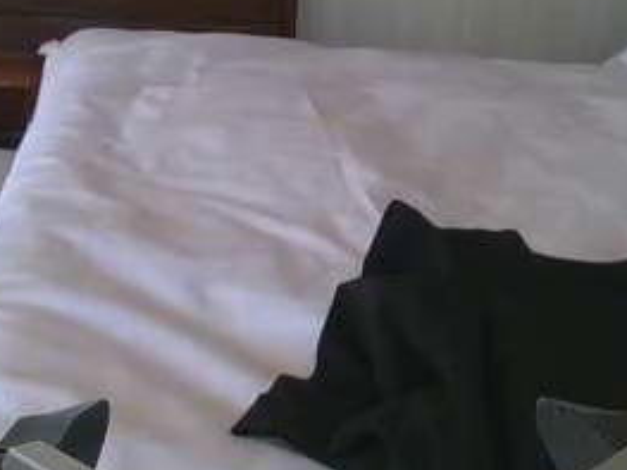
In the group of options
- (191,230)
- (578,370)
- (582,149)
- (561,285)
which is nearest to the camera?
(578,370)

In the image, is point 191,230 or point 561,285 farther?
point 191,230

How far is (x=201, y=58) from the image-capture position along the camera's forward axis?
1.361 meters

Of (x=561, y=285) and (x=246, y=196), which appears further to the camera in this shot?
(x=246, y=196)

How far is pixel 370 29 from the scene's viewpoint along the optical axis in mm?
3591

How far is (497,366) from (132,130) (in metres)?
0.639

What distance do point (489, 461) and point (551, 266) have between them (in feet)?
0.913

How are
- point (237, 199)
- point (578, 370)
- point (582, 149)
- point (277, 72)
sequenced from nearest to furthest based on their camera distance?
point (578, 370) → point (237, 199) → point (582, 149) → point (277, 72)

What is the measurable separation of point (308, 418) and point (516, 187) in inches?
18.71

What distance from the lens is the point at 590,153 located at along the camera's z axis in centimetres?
98.8

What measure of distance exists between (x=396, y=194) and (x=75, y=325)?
334 mm

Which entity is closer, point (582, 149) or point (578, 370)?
point (578, 370)

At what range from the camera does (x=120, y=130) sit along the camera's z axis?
3.289 feet

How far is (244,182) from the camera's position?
81.3 cm

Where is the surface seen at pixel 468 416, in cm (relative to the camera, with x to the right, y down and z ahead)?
(6.5, 7.7, 40.4)

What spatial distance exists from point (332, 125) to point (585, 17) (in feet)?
9.823

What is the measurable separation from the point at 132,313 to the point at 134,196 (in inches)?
9.23

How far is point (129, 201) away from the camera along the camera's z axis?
75.0 centimetres

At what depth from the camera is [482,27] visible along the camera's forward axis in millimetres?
3651

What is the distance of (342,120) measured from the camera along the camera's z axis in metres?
1.024

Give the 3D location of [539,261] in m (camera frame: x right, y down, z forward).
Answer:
(0.152, 0.017, 0.641)

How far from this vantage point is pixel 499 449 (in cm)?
38.9

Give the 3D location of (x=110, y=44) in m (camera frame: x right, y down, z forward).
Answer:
(-0.317, -0.298, 1.444)
